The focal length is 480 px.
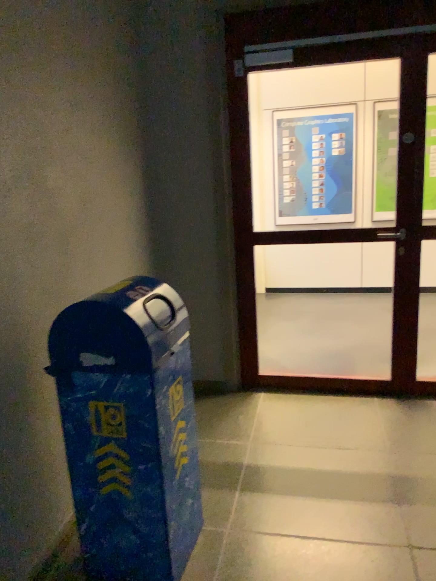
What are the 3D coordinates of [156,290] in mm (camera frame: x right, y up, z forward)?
(-218, -23, 1743)

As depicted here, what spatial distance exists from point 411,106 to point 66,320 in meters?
2.27

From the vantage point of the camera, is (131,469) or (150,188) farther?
(150,188)

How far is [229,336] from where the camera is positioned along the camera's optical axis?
3.21 m

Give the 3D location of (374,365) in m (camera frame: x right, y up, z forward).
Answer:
(1.21, -0.62, 3.69)

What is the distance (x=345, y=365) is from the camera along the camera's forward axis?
3.72 m

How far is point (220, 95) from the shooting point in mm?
2926

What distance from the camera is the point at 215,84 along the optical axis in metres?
2.92

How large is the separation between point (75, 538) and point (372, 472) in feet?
4.60

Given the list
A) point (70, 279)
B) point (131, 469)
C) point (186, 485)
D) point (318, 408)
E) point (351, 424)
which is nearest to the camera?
point (131, 469)

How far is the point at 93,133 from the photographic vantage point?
2.35 metres

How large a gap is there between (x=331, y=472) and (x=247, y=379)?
1.05 meters

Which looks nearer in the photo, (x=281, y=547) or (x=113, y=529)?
(x=113, y=529)

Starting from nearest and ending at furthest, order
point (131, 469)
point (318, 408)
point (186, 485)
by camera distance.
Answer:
1. point (131, 469)
2. point (186, 485)
3. point (318, 408)

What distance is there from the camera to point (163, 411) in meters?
1.67

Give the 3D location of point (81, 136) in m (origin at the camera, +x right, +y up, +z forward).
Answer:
(-0.63, 0.69, 2.23)

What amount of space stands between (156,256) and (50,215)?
131 centimetres

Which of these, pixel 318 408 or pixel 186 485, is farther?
pixel 318 408

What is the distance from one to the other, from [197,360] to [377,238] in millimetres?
1433

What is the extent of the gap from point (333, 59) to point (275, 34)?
14.9 inches

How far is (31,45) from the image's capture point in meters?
1.84

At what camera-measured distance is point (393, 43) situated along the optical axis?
8.81ft

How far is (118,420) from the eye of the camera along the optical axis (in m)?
1.61
